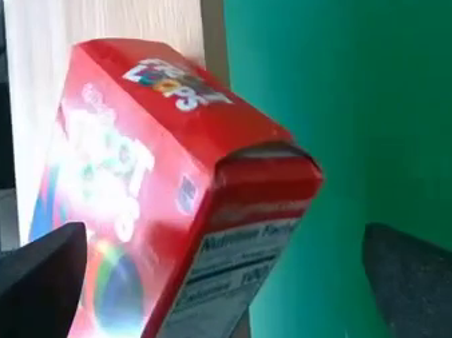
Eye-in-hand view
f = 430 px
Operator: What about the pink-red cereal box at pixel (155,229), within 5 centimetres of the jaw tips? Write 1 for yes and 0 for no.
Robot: 1
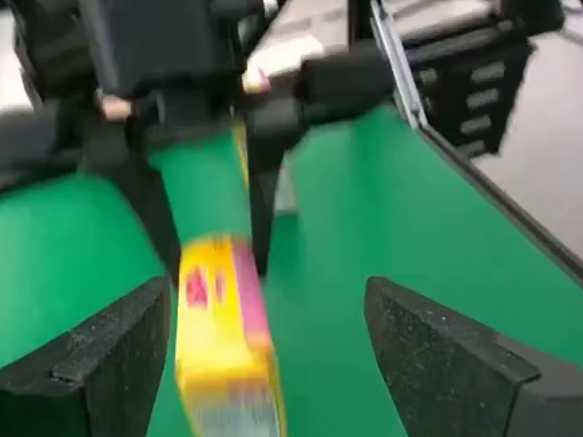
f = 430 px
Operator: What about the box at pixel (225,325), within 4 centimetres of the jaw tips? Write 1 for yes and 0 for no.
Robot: 0
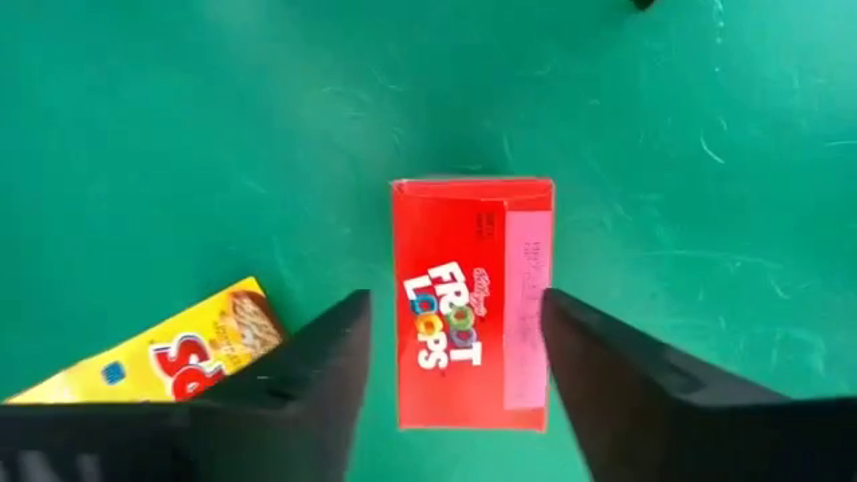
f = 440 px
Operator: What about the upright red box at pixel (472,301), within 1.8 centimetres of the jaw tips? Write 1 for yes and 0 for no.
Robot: 1
